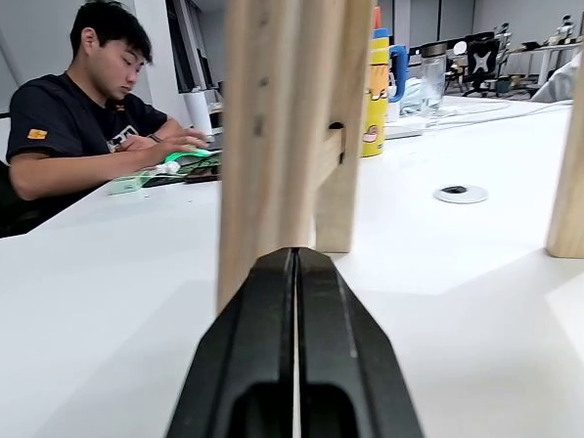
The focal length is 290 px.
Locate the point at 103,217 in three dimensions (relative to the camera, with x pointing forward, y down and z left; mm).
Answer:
(501, -2, 319)

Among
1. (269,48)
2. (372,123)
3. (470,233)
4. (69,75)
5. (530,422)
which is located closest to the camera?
(269,48)

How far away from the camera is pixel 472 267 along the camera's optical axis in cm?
23.5

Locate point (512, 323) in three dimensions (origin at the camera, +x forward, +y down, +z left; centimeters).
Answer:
(17.9, 6.4, -13.5)

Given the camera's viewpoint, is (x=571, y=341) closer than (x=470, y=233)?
Yes

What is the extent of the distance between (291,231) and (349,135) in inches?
5.55

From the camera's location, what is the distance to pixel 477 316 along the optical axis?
18.8 cm

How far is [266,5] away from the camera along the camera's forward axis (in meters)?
0.10

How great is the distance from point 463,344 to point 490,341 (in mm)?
15

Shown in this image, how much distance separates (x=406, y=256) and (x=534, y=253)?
97mm

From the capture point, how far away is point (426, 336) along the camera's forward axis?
0.18 metres

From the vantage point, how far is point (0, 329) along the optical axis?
0.25 meters

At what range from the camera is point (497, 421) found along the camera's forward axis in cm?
12.9

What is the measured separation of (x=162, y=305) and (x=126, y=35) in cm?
95.4

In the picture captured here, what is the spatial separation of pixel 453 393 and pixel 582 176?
0.18m

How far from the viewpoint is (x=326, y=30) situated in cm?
10.6

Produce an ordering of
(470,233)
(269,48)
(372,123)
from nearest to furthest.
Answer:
1. (269,48)
2. (470,233)
3. (372,123)

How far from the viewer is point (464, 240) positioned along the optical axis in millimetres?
273

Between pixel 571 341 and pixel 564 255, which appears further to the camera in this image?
pixel 564 255

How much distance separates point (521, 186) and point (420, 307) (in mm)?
262

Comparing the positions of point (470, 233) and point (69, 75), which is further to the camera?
point (69, 75)

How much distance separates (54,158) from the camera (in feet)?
2.31

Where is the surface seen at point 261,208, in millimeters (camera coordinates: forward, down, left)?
(117, -4, 12)
